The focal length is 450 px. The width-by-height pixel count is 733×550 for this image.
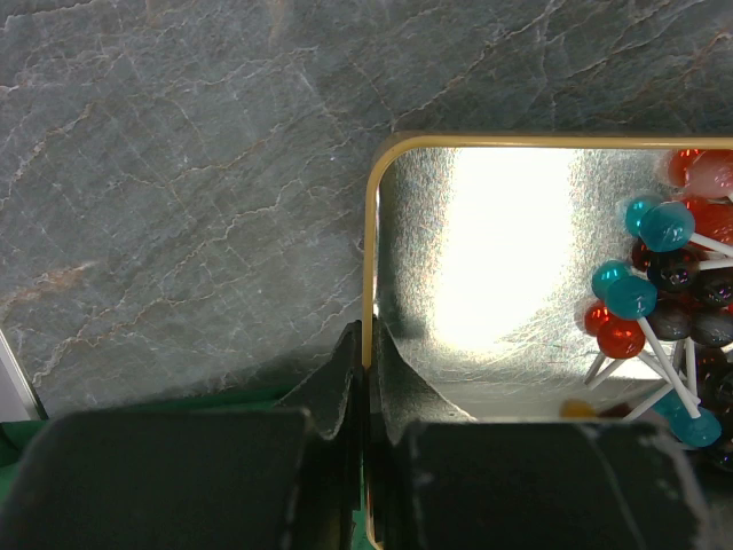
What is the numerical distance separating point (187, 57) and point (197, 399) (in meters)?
0.154

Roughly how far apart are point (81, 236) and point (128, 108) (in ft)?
0.215

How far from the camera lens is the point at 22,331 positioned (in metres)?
0.230

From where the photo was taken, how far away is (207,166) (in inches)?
7.19

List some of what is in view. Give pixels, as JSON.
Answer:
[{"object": "gold-rimmed metal tray", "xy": [369, 229]}]

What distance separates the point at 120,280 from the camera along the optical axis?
20.9 cm

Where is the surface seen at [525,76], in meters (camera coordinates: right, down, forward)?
(0.052, -0.068, 0.152)

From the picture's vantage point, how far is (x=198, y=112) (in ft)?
0.578

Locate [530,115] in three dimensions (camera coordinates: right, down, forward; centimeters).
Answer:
(5.5, -5.6, 15.5)

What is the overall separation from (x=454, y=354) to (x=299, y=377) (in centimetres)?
7.6

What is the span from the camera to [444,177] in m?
0.147

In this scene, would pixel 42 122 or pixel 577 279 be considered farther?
pixel 42 122

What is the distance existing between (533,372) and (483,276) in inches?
1.81

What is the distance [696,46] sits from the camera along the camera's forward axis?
0.140 meters

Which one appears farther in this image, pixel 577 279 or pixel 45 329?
pixel 45 329

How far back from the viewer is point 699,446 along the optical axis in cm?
15.4

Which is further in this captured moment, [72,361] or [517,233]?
[72,361]

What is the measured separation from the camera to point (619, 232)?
14.7 cm
